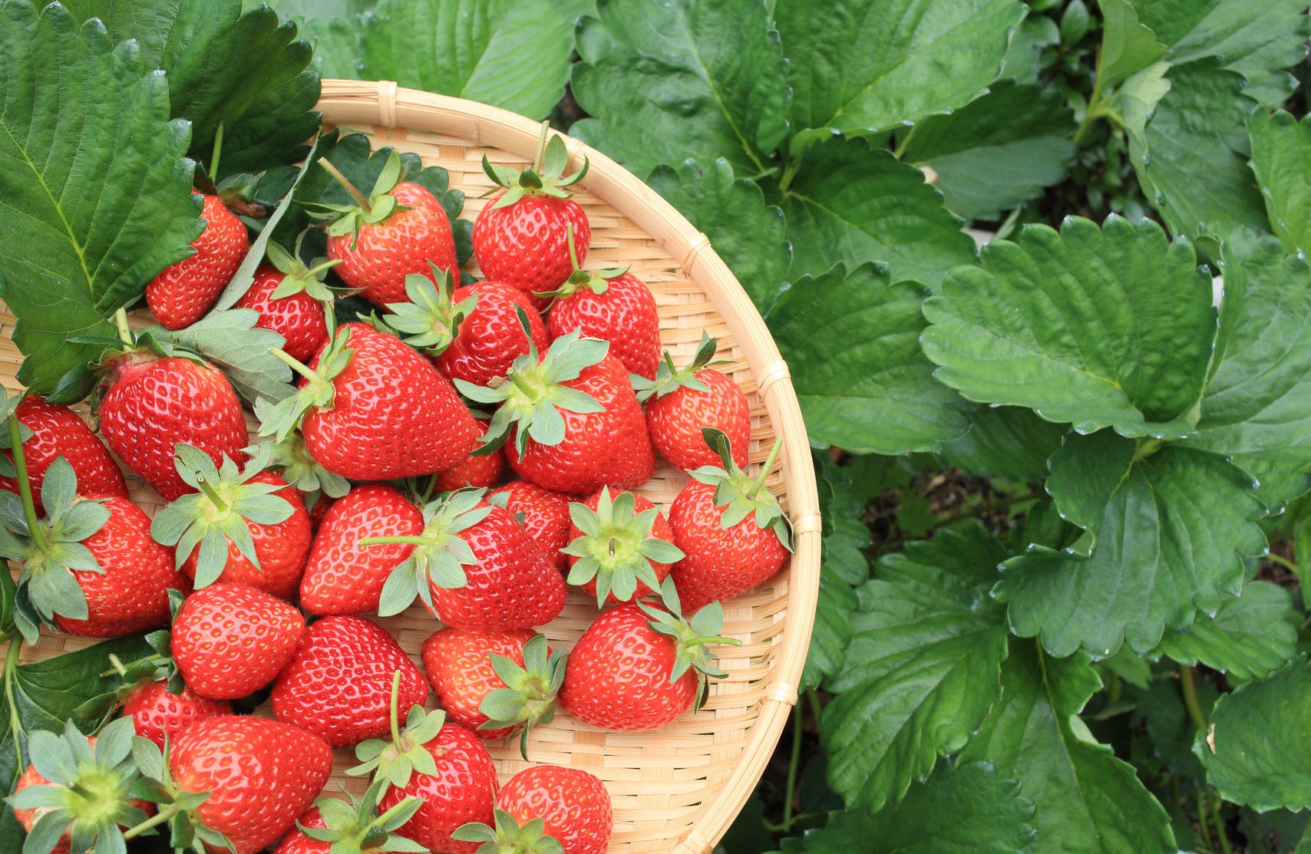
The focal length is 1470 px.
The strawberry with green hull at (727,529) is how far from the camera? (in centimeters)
37.0
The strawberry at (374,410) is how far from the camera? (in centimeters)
34.5
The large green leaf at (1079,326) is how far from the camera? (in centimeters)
42.0
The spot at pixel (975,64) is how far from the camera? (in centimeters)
43.8
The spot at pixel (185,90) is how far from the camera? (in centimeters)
37.2
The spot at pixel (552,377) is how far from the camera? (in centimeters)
35.9
